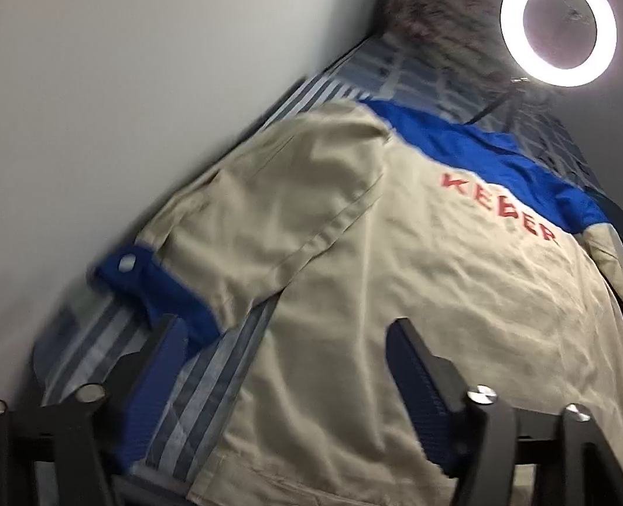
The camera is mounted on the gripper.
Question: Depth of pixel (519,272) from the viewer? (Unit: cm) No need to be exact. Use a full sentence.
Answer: Seen from the camera, pixel (519,272) lies at a depth of 44 centimeters.

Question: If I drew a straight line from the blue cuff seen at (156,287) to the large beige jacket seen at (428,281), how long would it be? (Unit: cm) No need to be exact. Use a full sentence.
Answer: The segment joining the blue cuff seen at (156,287) and the large beige jacket seen at (428,281) has a length of 28 centimeters.

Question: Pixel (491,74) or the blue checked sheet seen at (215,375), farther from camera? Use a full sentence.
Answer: Of pixel (491,74) and the blue checked sheet seen at (215,375), the camera is farther from pixel (491,74).

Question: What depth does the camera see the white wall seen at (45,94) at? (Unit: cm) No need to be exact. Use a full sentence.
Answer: The z-distance from the camera to the white wall seen at (45,94) is 15 centimeters.

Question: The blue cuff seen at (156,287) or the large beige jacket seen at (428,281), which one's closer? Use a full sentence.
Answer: Between the large beige jacket seen at (428,281) and the blue cuff seen at (156,287), the one closer to the camera is the blue cuff.

